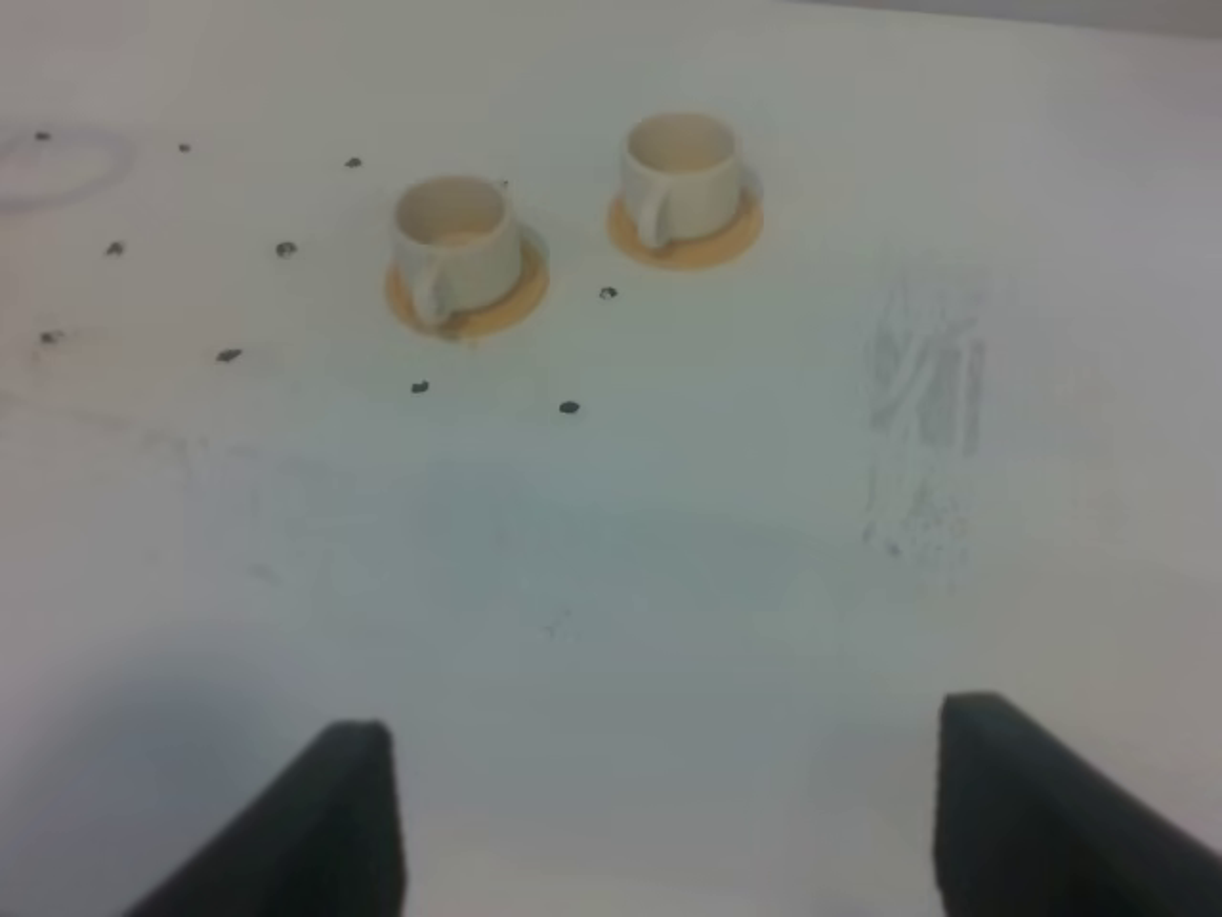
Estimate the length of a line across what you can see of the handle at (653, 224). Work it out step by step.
Real size ≈ 2.9 cm
Edges: (653, 186), (653, 249)
Size in the image = 249 − 186 = 63 px
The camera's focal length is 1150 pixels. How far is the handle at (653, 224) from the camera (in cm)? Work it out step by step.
Distance from the camera = focal length × real size / size in the image = 1150 × 2.9 / 63 = 52.9 cm
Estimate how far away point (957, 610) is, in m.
0.406
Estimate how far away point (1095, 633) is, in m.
0.396
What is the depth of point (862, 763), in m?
0.370
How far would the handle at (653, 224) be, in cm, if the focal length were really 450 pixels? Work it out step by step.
Distance from the camera = focal length × real size / size in the image = 450 × 2.9 / 63 = 20.7 cm
